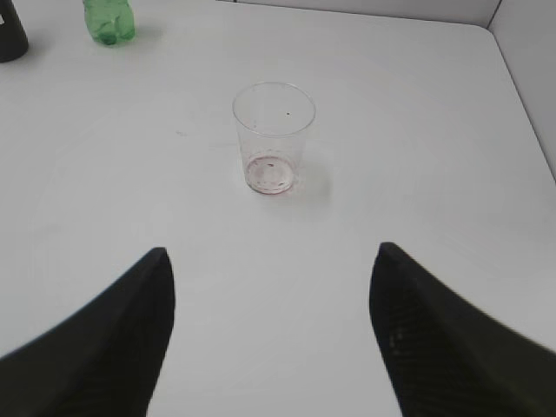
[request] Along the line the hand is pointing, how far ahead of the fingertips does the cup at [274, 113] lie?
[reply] 31.5 cm
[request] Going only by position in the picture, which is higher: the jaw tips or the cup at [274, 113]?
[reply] the cup at [274, 113]
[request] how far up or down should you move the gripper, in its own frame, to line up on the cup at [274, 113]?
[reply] 2.9 cm down
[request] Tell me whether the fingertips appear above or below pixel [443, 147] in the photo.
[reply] below
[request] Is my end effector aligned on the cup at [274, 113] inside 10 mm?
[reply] no
